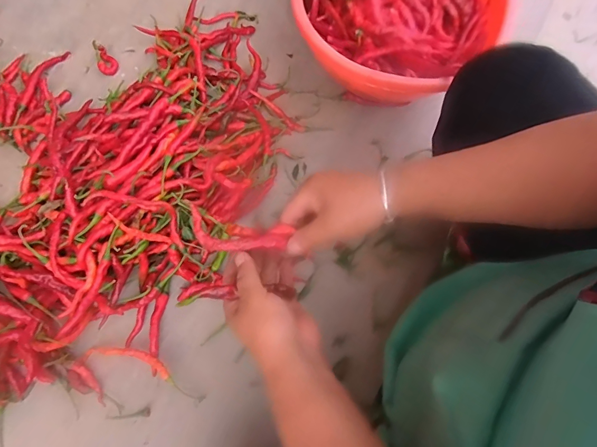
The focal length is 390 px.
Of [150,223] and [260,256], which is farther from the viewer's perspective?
[150,223]

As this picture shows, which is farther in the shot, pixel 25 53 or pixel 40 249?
pixel 25 53

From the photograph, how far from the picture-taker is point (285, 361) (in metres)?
0.30

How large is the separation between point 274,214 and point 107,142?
0.25 m

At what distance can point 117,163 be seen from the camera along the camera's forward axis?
1.630ft

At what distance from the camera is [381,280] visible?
55.3 cm

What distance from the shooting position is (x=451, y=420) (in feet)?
0.93

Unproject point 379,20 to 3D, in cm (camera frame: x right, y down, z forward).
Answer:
(11.4, -28.5, 54.7)

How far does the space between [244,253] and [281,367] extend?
0.11 m

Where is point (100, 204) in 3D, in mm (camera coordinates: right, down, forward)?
(-241, -23, 474)

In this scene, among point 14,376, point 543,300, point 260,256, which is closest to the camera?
point 543,300

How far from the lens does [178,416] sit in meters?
0.48

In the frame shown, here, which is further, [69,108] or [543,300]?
[69,108]

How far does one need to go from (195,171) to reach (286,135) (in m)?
0.17

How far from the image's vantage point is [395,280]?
21.72 inches

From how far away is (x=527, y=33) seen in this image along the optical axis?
0.95 m

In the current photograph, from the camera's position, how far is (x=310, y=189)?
35.9 centimetres

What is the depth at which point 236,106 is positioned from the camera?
0.61m

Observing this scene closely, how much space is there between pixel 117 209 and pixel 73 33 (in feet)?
1.41

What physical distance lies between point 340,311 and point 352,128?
0.30 m

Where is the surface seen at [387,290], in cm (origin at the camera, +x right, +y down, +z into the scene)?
(12.6, 9.4, 55.1)

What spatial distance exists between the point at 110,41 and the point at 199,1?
17.6cm

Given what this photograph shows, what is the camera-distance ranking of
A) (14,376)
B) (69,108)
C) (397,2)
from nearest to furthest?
(14,376) < (397,2) < (69,108)
